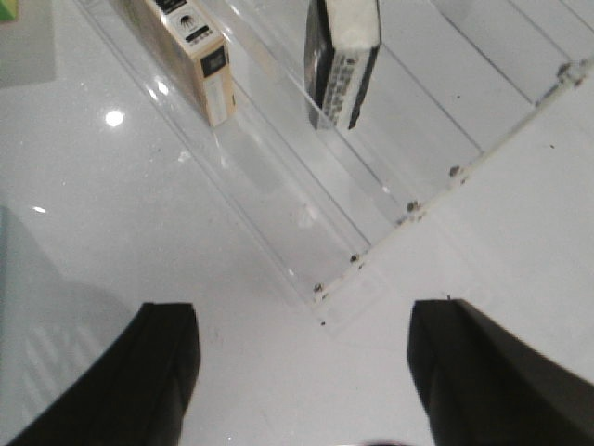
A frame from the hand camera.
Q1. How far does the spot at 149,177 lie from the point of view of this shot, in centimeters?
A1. 32.6 cm.

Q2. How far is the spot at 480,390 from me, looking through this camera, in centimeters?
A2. 8.2 cm.

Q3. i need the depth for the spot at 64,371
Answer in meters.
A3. 0.289 m.

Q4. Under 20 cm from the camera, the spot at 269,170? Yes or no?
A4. No.

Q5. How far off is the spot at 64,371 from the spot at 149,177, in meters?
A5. 0.136 m.

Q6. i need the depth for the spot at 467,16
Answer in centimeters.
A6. 37.9 cm.

